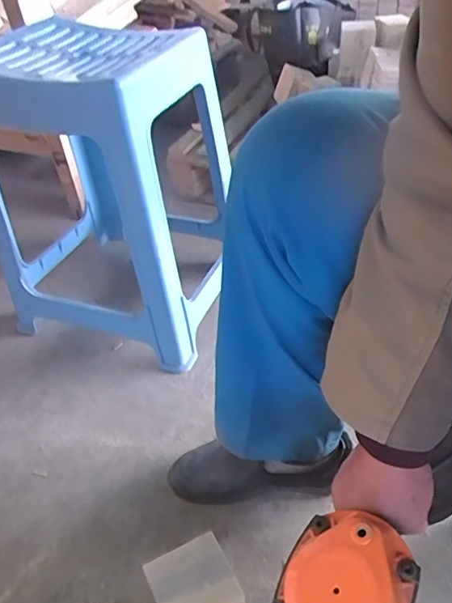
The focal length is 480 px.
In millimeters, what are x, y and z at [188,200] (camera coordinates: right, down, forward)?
(-92, -251, 1320)

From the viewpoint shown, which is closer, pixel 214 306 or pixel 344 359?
pixel 344 359

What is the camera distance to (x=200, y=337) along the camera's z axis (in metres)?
0.929

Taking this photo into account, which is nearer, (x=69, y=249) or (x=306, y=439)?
(x=306, y=439)

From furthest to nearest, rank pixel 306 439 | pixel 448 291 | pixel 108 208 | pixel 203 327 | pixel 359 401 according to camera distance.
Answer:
1. pixel 108 208
2. pixel 203 327
3. pixel 306 439
4. pixel 359 401
5. pixel 448 291

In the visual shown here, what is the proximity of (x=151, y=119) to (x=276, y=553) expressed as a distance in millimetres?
636

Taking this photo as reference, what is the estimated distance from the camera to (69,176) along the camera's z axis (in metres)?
1.259

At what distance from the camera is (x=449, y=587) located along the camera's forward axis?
0.555m

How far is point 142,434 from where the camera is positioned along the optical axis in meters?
0.783

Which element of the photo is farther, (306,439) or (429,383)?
(306,439)

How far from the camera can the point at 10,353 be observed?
96.4 centimetres

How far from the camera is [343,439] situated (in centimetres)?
64.4

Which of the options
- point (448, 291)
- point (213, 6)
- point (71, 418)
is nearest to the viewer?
point (448, 291)

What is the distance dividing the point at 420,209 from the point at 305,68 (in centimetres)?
134.8

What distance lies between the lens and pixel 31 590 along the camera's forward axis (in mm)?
608

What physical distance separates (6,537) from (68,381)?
0.285 m

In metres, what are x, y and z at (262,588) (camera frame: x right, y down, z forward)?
(0.047, 0.381, 0.589)

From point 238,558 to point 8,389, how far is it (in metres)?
0.518

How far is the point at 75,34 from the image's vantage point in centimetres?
89.1

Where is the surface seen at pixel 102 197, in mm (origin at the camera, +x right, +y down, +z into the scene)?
(-271, -222, 1151)

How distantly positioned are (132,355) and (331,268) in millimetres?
577

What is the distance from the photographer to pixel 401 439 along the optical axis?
1.224ft

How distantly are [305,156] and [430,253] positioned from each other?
14.0 centimetres
